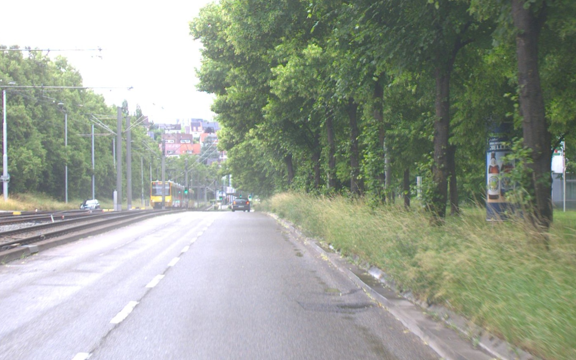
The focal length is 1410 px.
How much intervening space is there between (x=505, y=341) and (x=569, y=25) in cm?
907

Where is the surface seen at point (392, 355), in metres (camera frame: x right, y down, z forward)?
(0.99, 1.65, 13.43)

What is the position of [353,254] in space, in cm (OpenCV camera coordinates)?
(131, 150, 2846)

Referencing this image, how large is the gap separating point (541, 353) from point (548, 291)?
2.62 feet

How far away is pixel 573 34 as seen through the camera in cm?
2030

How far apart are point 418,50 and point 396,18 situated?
120 cm

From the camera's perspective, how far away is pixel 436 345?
13751mm

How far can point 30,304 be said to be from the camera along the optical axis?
1813cm

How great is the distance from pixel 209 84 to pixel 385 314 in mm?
39865

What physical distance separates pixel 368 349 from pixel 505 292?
1663 millimetres

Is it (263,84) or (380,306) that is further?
(263,84)

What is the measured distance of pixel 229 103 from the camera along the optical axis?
214ft

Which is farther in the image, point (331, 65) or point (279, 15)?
point (331, 65)

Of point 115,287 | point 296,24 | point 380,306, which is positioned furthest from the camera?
point 296,24

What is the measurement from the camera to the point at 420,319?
1570 cm

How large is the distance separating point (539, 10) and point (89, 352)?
6.70 metres

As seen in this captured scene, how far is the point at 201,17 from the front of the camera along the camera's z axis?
45963 mm

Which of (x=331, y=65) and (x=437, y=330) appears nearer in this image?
(x=437, y=330)

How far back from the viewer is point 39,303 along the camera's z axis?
59.7ft

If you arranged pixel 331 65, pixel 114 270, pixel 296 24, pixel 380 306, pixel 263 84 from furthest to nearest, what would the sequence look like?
pixel 263 84
pixel 331 65
pixel 296 24
pixel 114 270
pixel 380 306

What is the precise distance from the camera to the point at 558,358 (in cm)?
1013

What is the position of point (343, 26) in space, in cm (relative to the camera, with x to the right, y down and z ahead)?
(118, -327, 3039)

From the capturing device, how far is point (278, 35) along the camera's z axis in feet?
95.1
